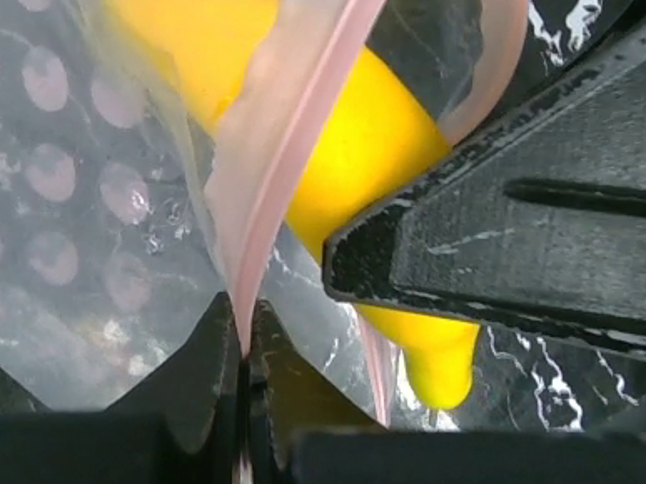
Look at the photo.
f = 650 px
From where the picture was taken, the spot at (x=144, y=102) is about 0.323 m away.
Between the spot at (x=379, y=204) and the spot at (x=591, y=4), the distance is 0.315 m.
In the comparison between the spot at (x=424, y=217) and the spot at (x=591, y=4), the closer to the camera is the spot at (x=424, y=217).
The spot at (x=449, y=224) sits 0.118 m from the camera.
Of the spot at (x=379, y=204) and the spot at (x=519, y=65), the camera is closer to the spot at (x=379, y=204).
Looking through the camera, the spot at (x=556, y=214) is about 0.114 m away.
